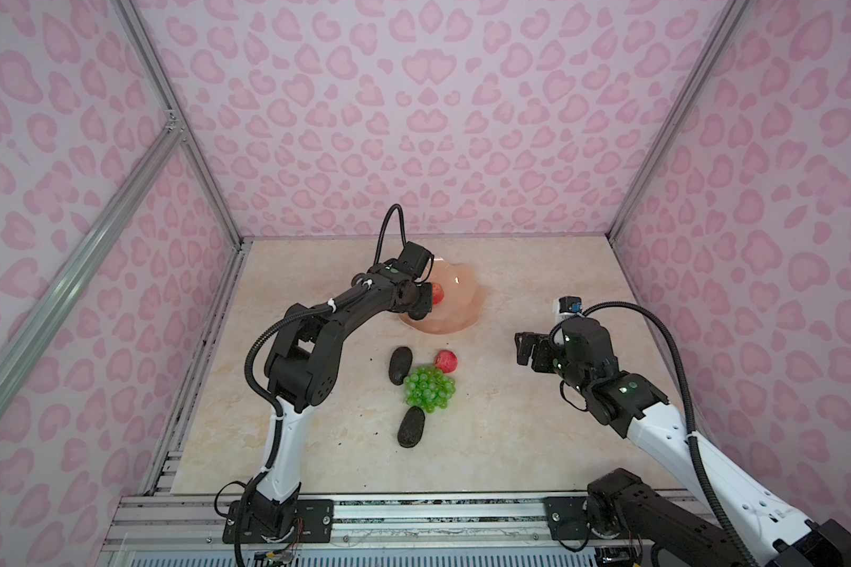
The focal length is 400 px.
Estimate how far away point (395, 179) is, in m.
1.113
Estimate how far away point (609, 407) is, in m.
0.560
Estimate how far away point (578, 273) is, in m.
1.150
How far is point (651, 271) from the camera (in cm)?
110.6
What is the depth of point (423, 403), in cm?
87.4
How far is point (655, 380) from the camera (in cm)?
91.8
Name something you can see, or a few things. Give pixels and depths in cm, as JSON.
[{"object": "green fake grape bunch", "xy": [427, 388], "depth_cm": 86.0}]
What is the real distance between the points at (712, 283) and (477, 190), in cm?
60.6
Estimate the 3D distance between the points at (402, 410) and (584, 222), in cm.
81.8
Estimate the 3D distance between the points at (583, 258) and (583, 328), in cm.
63.9
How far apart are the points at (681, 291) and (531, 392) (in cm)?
46.7
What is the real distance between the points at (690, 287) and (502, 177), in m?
0.538
